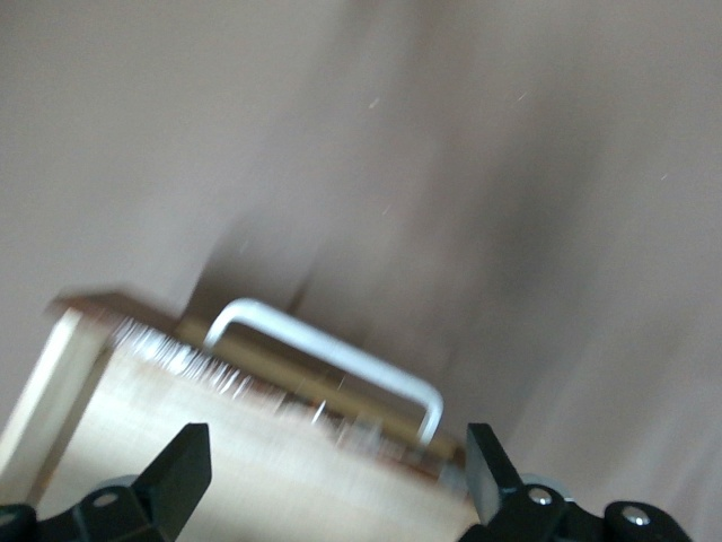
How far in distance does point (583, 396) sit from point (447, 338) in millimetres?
164

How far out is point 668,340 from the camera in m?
0.466

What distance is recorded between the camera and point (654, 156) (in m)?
0.445

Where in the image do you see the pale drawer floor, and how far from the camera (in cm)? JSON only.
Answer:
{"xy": [226, 453], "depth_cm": 34.2}

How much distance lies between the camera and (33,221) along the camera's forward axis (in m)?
0.420

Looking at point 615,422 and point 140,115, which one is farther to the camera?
point 615,422

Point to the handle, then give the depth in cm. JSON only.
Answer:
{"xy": [339, 356], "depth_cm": 31.9}

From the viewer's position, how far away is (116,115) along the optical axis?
0.414m

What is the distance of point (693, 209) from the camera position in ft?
1.487

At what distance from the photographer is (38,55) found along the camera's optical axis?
40.6 cm

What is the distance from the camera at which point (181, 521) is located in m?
0.129

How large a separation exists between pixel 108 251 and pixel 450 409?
14.98 inches

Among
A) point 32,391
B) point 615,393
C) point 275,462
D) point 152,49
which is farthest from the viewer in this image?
point 615,393

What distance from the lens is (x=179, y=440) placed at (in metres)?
0.136

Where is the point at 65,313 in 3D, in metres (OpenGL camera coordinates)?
(-0.176, -0.022, -0.255)

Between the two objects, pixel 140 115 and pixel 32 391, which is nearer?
pixel 32 391

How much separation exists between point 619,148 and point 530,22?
0.508 feet

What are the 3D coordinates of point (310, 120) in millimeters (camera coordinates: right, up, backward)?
(-52, 151, -424)

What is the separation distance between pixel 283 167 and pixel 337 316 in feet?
0.514
